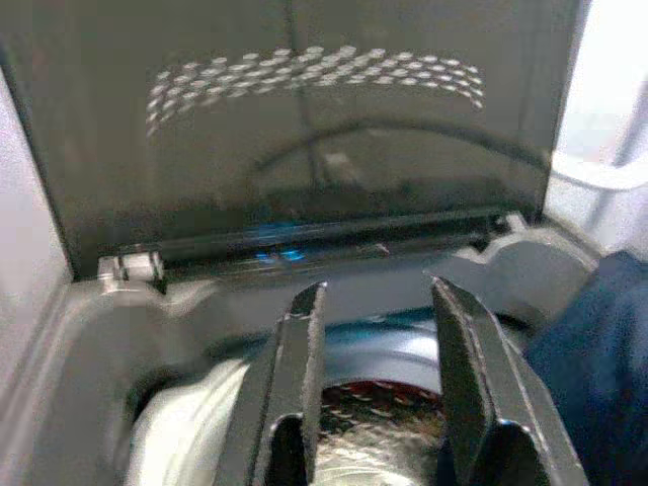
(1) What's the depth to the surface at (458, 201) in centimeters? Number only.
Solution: 37.7
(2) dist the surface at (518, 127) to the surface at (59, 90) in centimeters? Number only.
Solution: 36.7
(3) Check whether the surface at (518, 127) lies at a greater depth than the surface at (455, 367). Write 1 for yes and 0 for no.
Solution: 1
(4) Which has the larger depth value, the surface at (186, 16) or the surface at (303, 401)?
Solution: surface at (186, 16)
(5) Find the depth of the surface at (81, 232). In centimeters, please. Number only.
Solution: 30.4
